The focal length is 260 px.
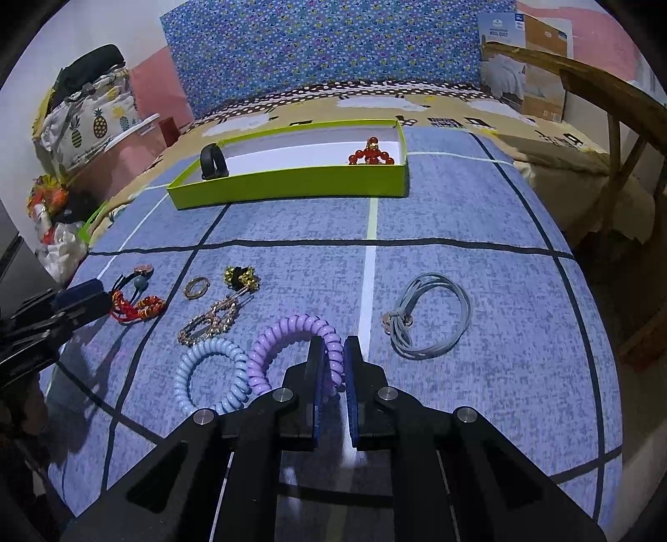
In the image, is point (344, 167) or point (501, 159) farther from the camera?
point (501, 159)

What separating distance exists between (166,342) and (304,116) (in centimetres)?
81.7

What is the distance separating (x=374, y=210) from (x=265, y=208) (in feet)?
0.344

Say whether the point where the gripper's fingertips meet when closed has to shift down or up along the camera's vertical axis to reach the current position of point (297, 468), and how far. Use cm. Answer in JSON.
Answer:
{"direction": "down", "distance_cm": 5.3}

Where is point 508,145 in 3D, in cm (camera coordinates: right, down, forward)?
(42.6, -32.3, 44.5)

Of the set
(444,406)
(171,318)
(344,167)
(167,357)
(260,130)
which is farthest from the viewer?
(260,130)

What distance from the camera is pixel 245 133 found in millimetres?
690

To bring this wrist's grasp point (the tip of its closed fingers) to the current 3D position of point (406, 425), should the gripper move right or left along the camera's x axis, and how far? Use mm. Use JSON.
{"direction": "right", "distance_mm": 19}

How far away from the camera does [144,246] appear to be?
241 mm

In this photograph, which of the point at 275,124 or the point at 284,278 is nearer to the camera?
the point at 284,278

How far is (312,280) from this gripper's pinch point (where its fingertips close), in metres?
0.057

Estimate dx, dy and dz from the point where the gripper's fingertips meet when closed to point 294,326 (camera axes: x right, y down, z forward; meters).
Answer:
(-0.021, -0.011, 0.010)

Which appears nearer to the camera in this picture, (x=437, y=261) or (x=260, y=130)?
(x=437, y=261)

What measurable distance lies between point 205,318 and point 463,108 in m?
1.018

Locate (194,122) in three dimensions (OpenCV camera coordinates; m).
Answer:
(-0.784, -0.901, 1.110)

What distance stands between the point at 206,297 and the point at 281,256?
0.212 ft

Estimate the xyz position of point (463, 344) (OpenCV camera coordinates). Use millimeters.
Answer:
(73, 36, 126)

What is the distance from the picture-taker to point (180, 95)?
1031 millimetres

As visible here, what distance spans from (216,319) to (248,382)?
0.187 feet

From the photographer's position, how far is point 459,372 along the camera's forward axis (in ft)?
0.382

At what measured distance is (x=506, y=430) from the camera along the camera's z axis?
0.090m

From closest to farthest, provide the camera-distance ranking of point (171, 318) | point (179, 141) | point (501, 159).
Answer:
point (171, 318)
point (501, 159)
point (179, 141)

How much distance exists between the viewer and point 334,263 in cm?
17.9

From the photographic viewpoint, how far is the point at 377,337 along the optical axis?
0.457ft

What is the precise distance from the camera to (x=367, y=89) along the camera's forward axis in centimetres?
96.7

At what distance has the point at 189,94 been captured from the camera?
3.427 feet

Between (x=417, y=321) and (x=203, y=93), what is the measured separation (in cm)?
164.5
